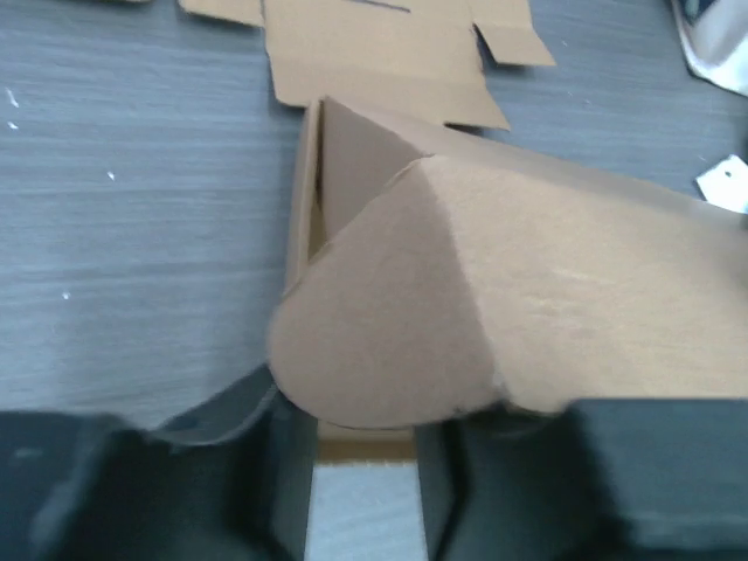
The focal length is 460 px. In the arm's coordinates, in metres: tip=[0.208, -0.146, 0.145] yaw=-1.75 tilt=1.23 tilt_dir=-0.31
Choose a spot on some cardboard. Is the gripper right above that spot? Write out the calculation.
Cardboard: pixel (489, 271)
Spot straight below the gripper: (364, 339)
Offset right in the image ~ -0.007 m (as if seen from straight overhead; perspective puts the point's pixel right of the landing spot)
Offset up in the image ~ -0.005 m (as if seen from straight overhead; perspective puts the point's pixel above the landing spot)
Image right, in the arm's axes = (cos(yaw), sin(yaw)) = (cos(-1.75), sin(-1.75)) = (-0.178, -0.984)
Image up, in the arm's axes = (-sin(yaw), cos(yaw)) = (0.984, -0.178)
Move = offset right * image right + offset up * image up = -0.007 * (-0.178, -0.984) + (-0.005) * (0.984, -0.178) = (-0.004, 0.008) m
Target = tip + move = (0.208, -0.146) + (-0.004, 0.008) = (0.204, -0.138) m
Length of the move = sqrt((-0.004)**2 + 0.008**2) = 0.009 m
Lined up (within 0.02 m)? 0.009 < 0.02, so yes
